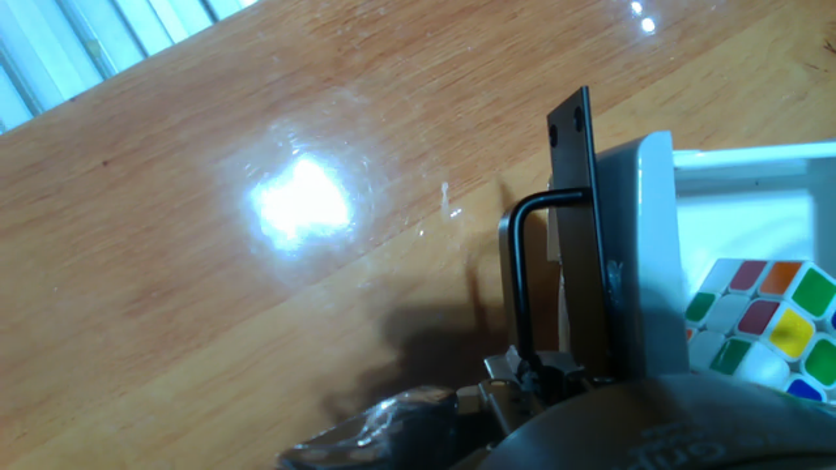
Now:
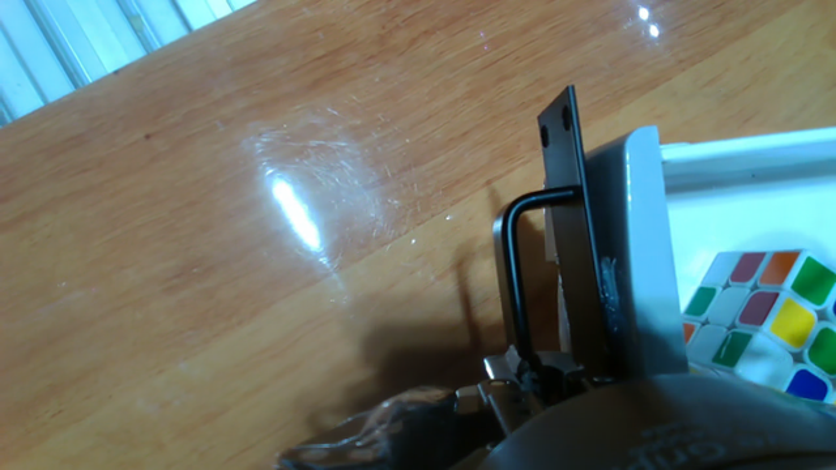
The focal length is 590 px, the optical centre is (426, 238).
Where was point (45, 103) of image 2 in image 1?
[3, 132]
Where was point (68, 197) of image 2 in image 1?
[28, 224]
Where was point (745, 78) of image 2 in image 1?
[706, 95]
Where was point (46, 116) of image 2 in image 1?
[4, 145]
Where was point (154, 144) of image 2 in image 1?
[112, 170]
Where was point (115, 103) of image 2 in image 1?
[73, 130]
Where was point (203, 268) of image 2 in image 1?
[161, 292]
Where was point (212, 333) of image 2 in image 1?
[171, 356]
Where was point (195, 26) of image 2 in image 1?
[151, 52]
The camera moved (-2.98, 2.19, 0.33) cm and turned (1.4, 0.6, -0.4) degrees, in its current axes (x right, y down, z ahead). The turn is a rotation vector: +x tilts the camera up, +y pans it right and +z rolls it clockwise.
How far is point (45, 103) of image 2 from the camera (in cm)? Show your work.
Same point in image 1: (3, 132)
Lens distortion: small
Without the rotation = (3, 132) rotated by (-1.4, -0.6, 0.4) degrees = (-4, 143)
Disparity in x = -4 - 45 = -49 px
Pixels from centre = -4 - 426 = -430 px
Depth = (focal length * move right - pixels from centre * move ahead) / disparity = (590 * (-2.98) - (-430) * 0.33) / (-49) = (-1758.2 - (-141.9)) / (-49) = -1616.3 / (-49) = 33.0 cm
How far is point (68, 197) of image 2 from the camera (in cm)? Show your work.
Same point in image 1: (28, 224)
Lens distortion: small
Without the rotation = (28, 224) rotated by (-1.4, -0.6, 0.4) degrees = (19, 236)
Disparity in x = 19 - 68 = -49 px
Pixels from centre = 19 - 426 = -407 px
Depth = (focal length * move right - pixels from centre * move ahead) / disparity = (590 * (-2.98) - (-407) * 0.33) / (-49) = (-1758.2 - (-134.31)) / (-49) = -1623.89 / (-49) = 33.1 cm
